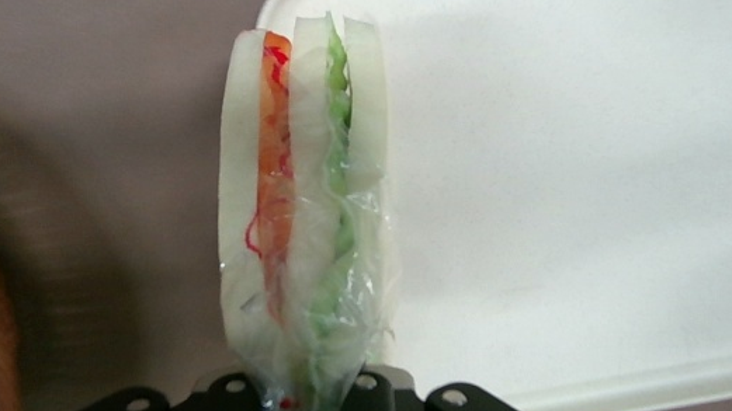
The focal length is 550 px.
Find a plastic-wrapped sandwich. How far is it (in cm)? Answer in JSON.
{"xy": [305, 107], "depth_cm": 14.1}
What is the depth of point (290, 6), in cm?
24.3
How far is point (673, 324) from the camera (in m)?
0.298
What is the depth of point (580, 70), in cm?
25.5
